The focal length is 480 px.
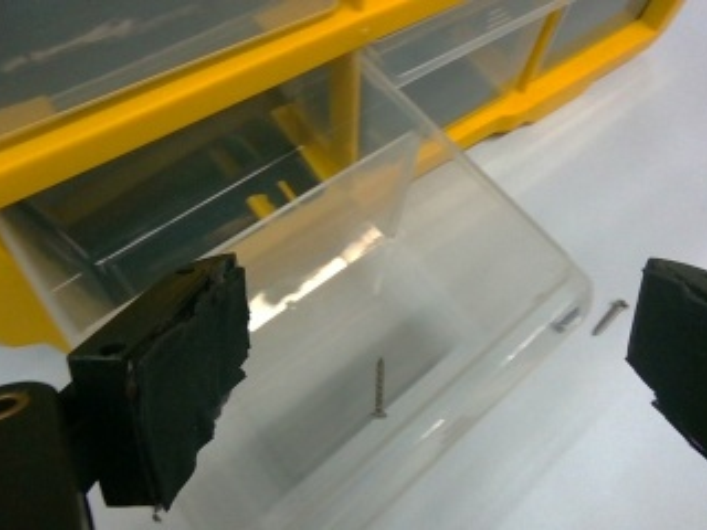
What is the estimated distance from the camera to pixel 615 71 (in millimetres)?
313

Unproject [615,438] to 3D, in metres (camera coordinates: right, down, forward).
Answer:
(0.119, 0.079, 0.208)

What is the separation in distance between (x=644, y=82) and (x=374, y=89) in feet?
0.814

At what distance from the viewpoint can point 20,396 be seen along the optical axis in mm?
64

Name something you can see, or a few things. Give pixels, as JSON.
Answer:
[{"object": "pulled-out clear drawer", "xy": [412, 332]}]

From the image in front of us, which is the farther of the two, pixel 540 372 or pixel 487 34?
pixel 540 372

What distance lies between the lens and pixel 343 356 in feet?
0.716

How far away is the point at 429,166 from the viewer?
16.4 centimetres

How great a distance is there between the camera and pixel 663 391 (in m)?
0.081

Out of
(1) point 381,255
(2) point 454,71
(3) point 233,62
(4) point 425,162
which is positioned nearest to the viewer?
(3) point 233,62

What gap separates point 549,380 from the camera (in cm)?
21.8

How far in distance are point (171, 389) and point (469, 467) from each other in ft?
0.540

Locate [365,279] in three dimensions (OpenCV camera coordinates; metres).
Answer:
(0.006, 0.007, 0.235)

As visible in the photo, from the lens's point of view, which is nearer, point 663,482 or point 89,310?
point 89,310

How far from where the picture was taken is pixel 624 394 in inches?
8.52

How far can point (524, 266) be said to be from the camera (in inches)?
6.04

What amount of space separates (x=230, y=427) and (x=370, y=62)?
15.3 cm
